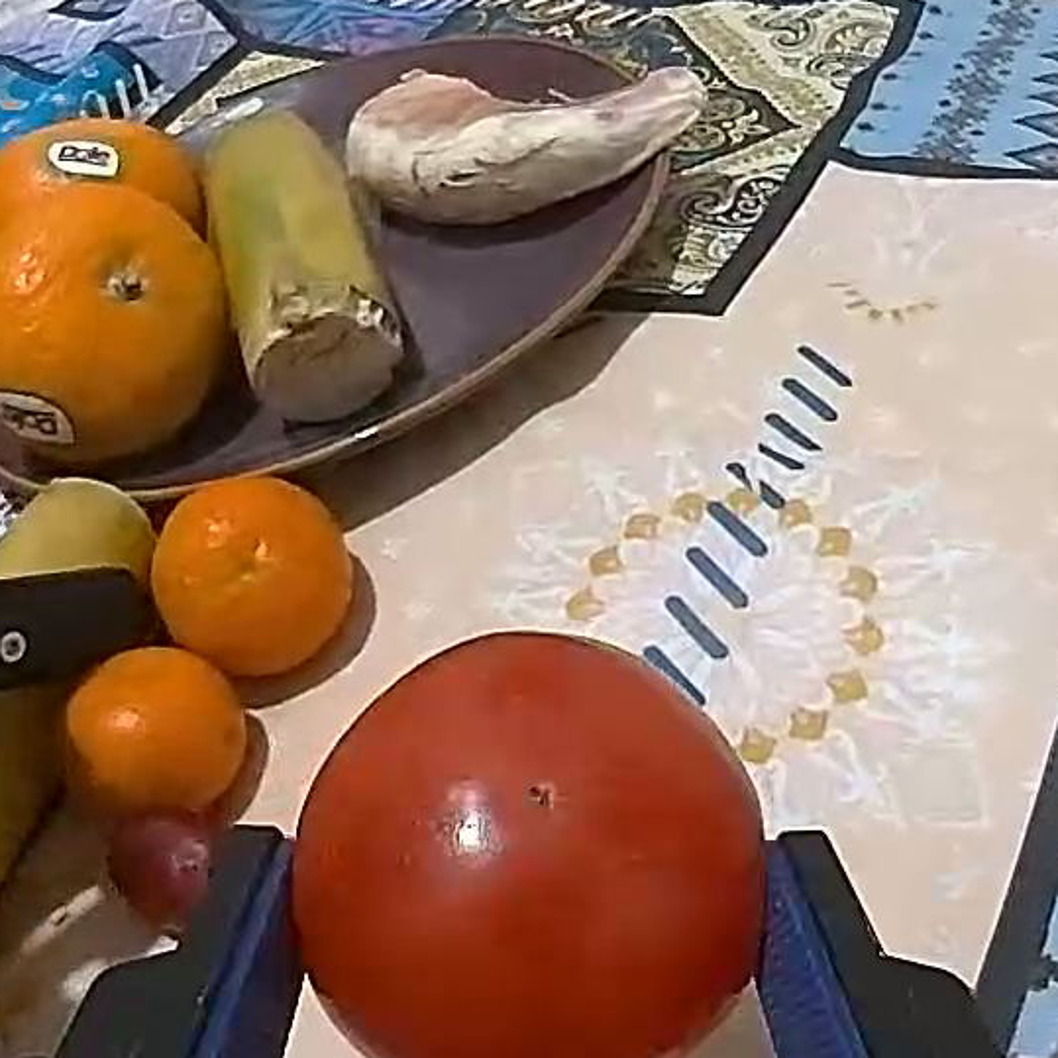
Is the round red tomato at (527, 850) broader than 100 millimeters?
nope

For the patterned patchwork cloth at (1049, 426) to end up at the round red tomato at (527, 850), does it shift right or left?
left

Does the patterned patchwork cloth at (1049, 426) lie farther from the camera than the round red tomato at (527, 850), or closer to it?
farther

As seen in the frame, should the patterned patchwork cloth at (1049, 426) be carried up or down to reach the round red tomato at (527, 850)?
down

